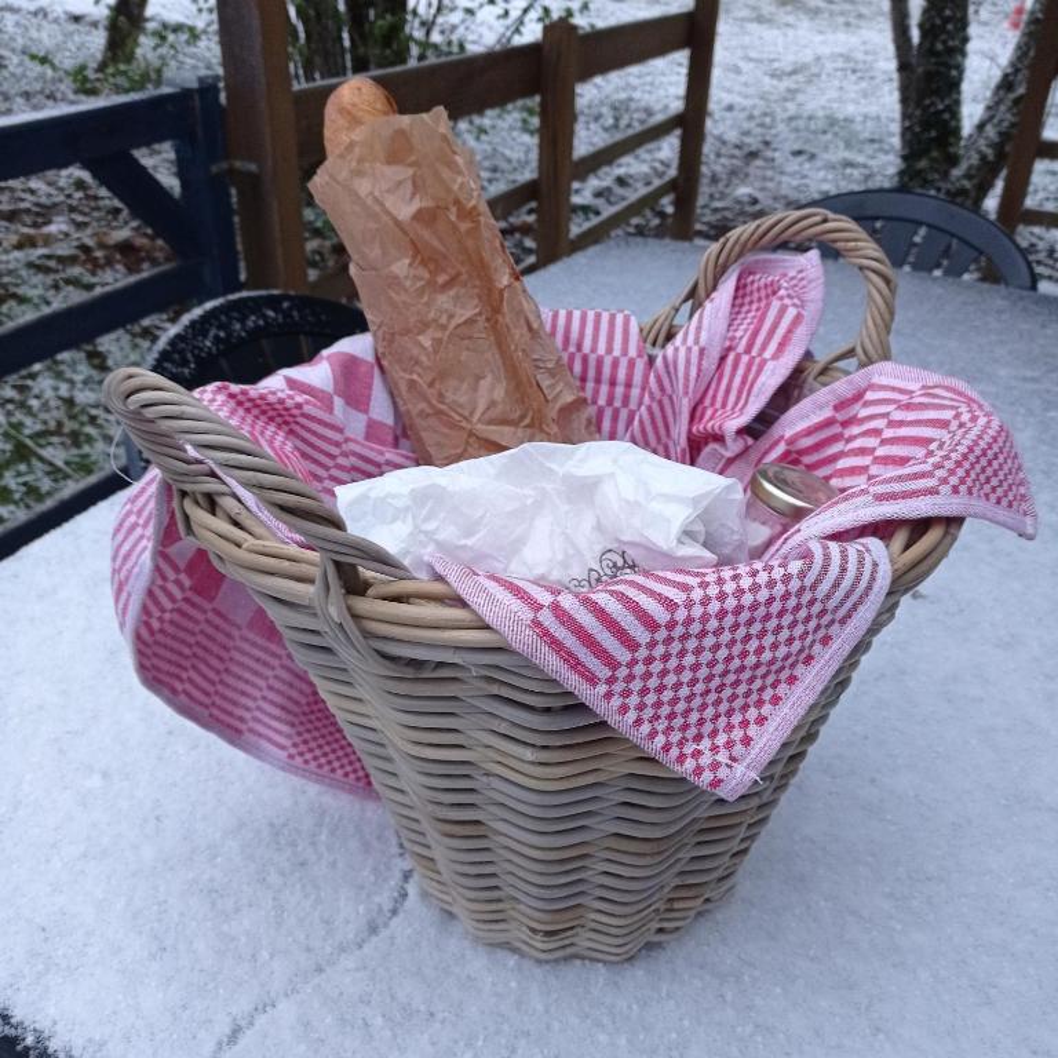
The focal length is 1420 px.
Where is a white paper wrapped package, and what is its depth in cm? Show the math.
Location: (554, 513)
Edge pixels: (339, 510), (741, 515)
Apparent span = √((741 − 339)² + (515 − 510)²) = 402 px
Physical span ≈ 24.7 cm
Depth = focal length × physical span ÷ apparent span = 1420 × 24.7 ÷ 402 = 87.2 cm
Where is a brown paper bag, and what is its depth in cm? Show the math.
Location: (445, 295)
Edge pixels: (365, 124), (517, 444)
Apparent span = √((517 − 365)² + (444 − 124)²) = 354 px
Physical span ≈ 26.7 cm
Depth = focal length × physical span ÷ apparent span = 1420 × 26.7 ÷ 354 = 107.1 cm
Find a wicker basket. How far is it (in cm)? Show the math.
Location: (484, 706)
Edge pixels: (105, 389), (739, 864)
Apparent span = √((739 − 105)² + (864 − 389)²) = 792 px
Physical span ≈ 43.5 cm
Depth = focal length × physical span ÷ apparent span = 1420 × 43.5 ÷ 792 = 78.0 cm
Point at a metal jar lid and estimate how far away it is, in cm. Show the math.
Location: (790, 489)
Edge pixels: (751, 481), (832, 498)
Apparent span = √((832 − 751)² + (498 − 481)²) = 83 px
Physical span ≈ 5.3 cm
Depth = focal length × physical span ÷ apparent span = 1420 × 5.3 ÷ 83 = 90.7 cm
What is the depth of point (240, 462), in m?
0.68
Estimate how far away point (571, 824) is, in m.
0.80
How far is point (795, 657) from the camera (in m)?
0.76
